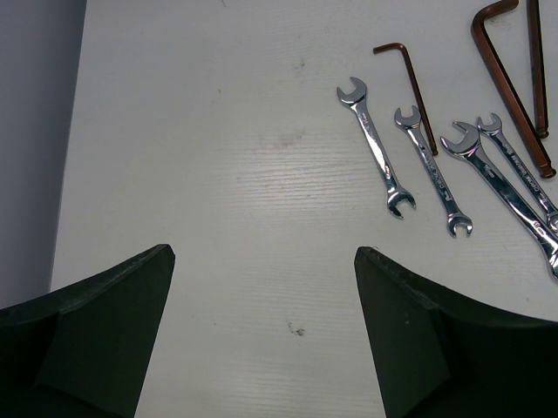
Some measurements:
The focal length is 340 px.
less depth (the loose wrenches at (432,171) vs the spot at (156,173)): The loose wrenches at (432,171).
less depth (the spot at (491,83) vs the spot at (159,269)): The spot at (159,269).
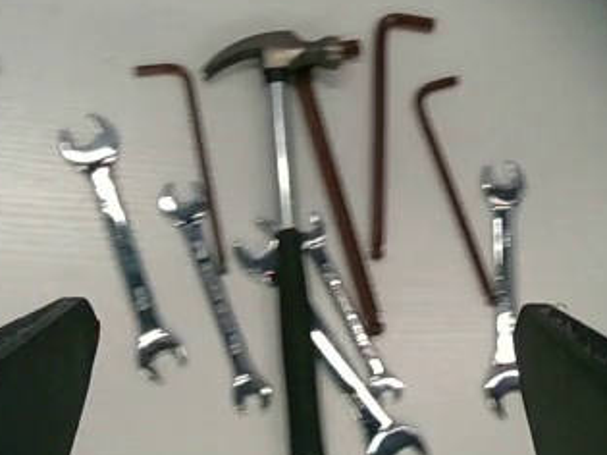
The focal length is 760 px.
less depth (the spot at (79,380) vs the spot at (236,197)): The spot at (79,380).
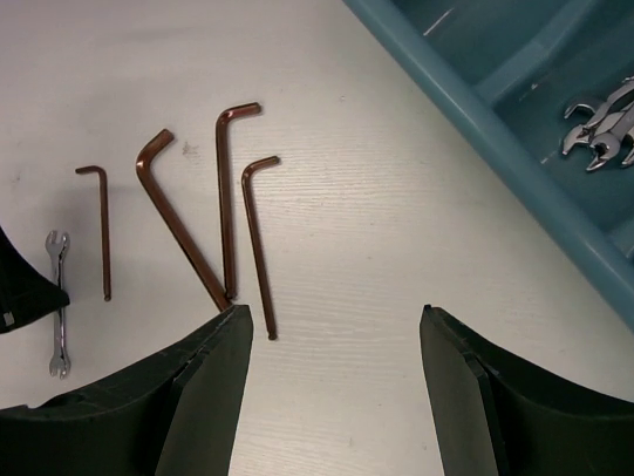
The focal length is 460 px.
less depth (the spot at (156,361) vs the hex keys at (226,206)): The spot at (156,361).
